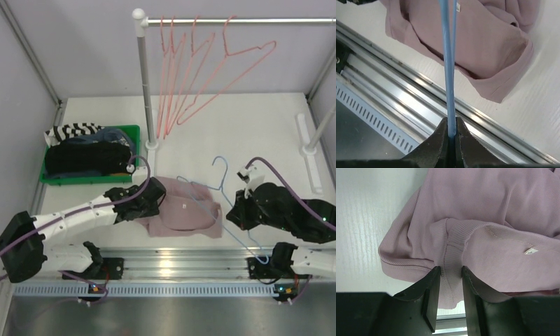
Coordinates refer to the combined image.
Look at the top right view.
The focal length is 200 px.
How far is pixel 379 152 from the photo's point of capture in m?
0.43

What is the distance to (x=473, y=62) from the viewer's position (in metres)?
0.32

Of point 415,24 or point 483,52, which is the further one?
point 415,24

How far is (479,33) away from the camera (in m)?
0.29

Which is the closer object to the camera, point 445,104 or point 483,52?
point 483,52

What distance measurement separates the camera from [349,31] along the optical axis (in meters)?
0.46

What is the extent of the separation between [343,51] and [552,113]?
1.399 ft

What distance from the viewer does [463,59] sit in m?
0.33

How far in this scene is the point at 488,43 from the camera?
0.29 m

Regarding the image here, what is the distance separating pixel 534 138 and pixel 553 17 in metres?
0.18

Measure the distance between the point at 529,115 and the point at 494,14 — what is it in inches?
6.36

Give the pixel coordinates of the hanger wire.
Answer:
[447,59]

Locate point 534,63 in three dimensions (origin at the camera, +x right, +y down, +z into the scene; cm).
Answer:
(13.2, -3.1, 30.5)

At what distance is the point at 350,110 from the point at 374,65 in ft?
0.39

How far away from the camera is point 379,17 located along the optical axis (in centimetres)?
42.0

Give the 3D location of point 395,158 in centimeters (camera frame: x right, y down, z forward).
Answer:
(-10.5, 15.1, 41.0)

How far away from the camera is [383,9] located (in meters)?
0.41

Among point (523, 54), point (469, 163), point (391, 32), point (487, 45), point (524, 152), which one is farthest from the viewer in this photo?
point (391, 32)
